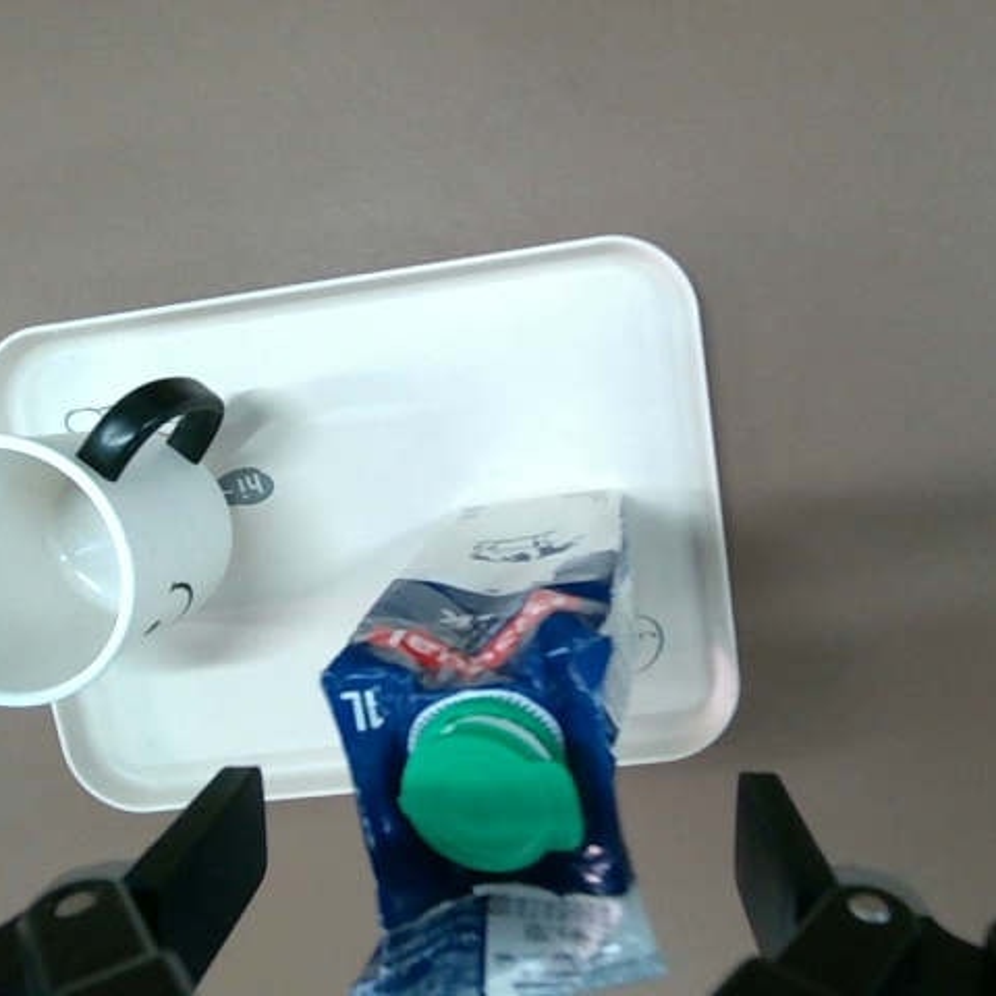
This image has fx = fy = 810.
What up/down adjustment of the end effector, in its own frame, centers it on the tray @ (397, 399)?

up: 8.2 cm

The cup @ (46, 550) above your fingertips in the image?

yes

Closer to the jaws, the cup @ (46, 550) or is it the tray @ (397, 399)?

tray

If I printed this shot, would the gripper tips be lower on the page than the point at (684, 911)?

no

